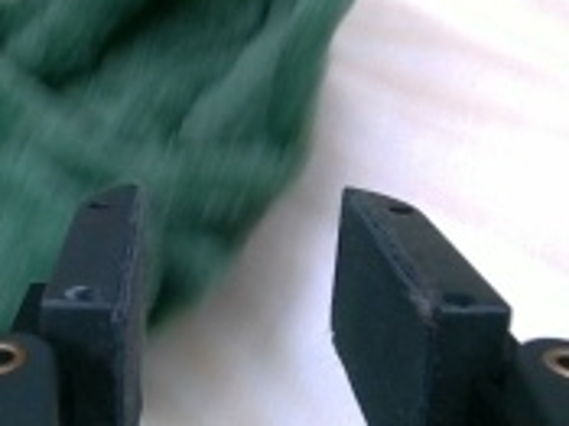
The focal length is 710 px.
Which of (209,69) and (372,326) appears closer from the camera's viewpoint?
(372,326)

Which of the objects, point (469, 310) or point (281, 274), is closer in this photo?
point (469, 310)

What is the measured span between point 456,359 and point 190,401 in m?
0.112

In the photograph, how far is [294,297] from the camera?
0.188 meters

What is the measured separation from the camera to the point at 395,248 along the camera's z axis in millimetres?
85

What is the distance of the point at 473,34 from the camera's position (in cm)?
23.0

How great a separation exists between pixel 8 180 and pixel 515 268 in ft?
0.427

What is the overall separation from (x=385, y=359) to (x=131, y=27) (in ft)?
0.471

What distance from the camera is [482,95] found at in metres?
0.219

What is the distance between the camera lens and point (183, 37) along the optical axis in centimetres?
19.9

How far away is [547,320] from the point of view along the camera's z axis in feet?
0.616

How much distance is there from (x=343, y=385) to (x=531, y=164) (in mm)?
83

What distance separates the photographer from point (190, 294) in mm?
167

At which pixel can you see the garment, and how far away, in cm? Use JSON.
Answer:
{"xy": [21, 128], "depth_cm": 13.8}

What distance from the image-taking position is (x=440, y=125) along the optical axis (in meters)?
0.214

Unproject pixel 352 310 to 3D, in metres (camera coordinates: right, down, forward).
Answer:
(0.008, 0.012, 0.094)

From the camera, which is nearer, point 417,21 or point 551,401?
point 551,401

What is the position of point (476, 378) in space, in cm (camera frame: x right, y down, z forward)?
(1.9, 1.7, 7.6)
